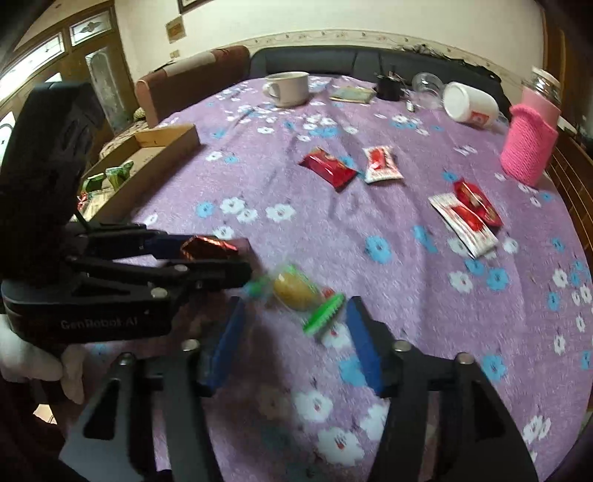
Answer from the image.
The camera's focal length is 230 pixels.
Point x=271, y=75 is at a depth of 0.372 m.
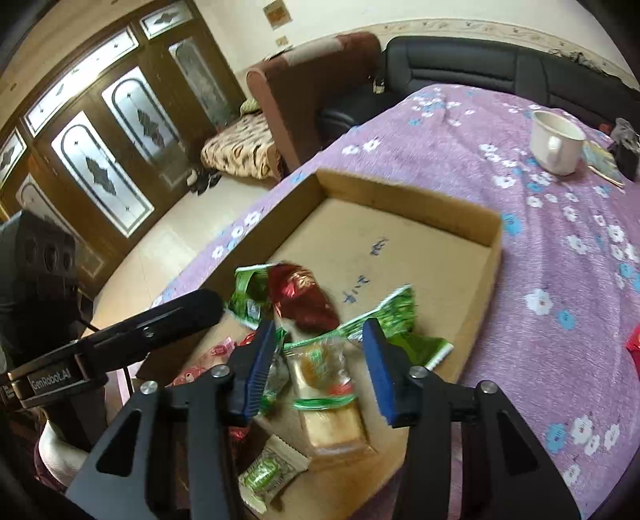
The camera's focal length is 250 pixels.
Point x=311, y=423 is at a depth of 0.132 m.
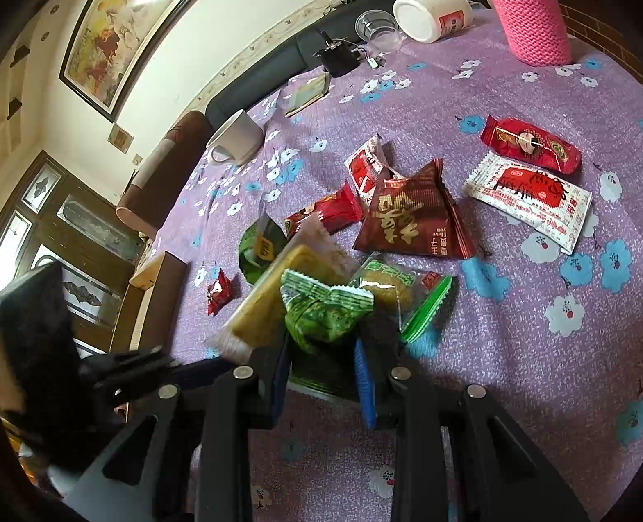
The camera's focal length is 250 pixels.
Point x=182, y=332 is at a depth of 0.236 m.
